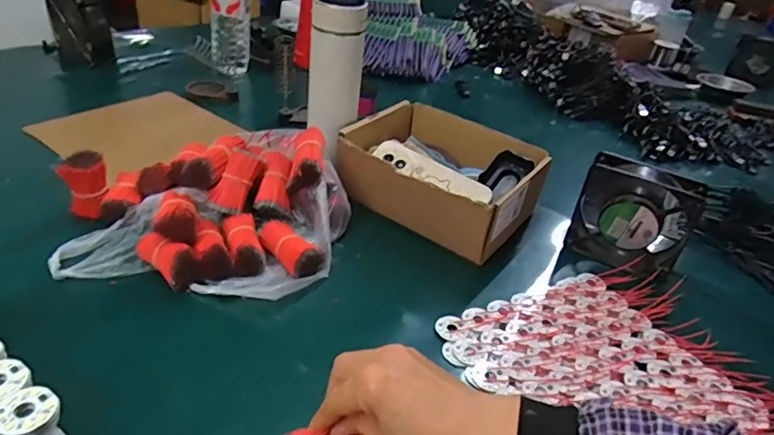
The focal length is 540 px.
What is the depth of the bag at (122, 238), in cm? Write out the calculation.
Opposite edges: (59, 278), (303, 130)
True span ≈ 31.0 cm
Span in pixels = √((303 - 59)² + (278 - 130)²) = 285 px
Depth = focal length × true span / span in pixels = 540 × 31.0 / 285 = 58.7 cm
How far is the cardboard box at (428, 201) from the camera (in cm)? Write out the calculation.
Opposite edges: (338, 134), (534, 212)
True span ≈ 26.6 cm
Span in pixels = √((534 - 338)² + (212 - 134)²) = 211 px
Depth = focal length × true span / span in pixels = 540 × 26.6 / 211 = 68.1 cm
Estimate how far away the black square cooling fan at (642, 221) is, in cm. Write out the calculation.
Opposite edges: (647, 163), (611, 267)
True span ≈ 12.5 cm
Span in pixels = √((647 - 611)² + (267 - 163)²) = 110 px
Depth = focal length × true span / span in pixels = 540 × 12.5 / 110 = 61.4 cm
